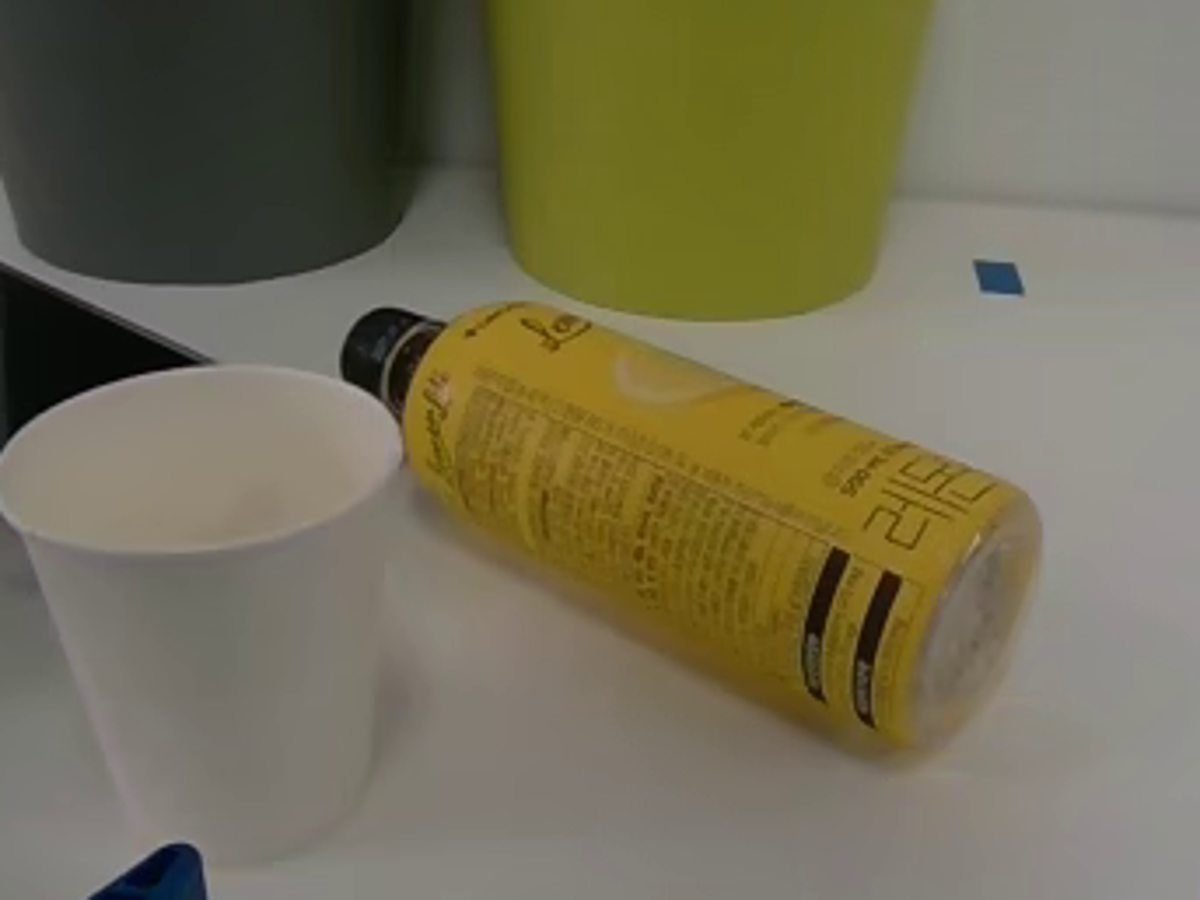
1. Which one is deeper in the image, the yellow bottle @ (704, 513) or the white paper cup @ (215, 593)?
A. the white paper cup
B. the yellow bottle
B. the yellow bottle
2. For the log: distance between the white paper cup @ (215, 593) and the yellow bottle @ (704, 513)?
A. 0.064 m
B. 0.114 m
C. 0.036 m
B. 0.114 m
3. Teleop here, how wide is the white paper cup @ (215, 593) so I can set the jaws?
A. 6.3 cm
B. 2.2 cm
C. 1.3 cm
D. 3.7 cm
A. 6.3 cm
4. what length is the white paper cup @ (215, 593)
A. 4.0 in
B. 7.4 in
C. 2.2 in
A. 4.0 in
